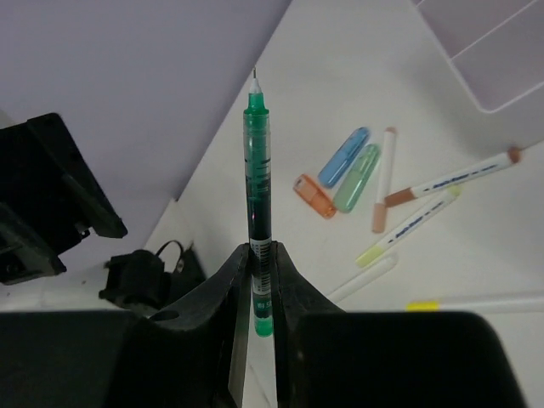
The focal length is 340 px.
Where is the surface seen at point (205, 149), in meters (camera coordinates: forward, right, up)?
(0.777, -0.158, 0.132)

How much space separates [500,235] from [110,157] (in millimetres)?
682

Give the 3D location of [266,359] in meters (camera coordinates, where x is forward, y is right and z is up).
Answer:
(0.050, -0.001, -0.023)

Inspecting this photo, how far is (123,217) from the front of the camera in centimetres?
76.8

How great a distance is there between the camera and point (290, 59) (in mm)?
605

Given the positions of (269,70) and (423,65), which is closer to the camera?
(423,65)

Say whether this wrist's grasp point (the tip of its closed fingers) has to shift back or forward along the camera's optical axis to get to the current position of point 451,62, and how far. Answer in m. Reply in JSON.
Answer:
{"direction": "forward", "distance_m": 0.103}

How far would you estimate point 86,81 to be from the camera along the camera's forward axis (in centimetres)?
60.4

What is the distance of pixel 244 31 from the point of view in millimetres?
684

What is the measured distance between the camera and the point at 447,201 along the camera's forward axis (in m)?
0.310

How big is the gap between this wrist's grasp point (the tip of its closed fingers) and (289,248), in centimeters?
30.5

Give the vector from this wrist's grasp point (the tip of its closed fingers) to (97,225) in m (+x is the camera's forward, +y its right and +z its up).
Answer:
(0.105, -0.129, 0.004)

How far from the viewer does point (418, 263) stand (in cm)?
31.5

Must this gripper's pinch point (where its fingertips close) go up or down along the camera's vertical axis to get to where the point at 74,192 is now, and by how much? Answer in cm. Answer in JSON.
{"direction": "up", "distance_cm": 3.0}

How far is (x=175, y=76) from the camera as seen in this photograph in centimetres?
67.0

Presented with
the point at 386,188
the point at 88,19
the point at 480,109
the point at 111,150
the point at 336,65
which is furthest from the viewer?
the point at 111,150

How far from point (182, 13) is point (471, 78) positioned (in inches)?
21.53

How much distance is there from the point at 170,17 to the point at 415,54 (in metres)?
0.451

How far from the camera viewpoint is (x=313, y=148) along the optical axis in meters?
0.481

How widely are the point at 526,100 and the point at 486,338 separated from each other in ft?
0.855

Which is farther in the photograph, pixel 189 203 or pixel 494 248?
pixel 189 203

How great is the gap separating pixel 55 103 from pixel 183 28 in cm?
27.1

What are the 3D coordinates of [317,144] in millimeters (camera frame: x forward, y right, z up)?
(477, 62, 87)

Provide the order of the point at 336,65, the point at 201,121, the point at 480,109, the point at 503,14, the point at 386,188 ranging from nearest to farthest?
the point at 480,109 → the point at 503,14 → the point at 386,188 → the point at 336,65 → the point at 201,121

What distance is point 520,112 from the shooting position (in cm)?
23.8

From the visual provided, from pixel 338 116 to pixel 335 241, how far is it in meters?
0.180

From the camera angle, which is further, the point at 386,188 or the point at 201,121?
the point at 201,121
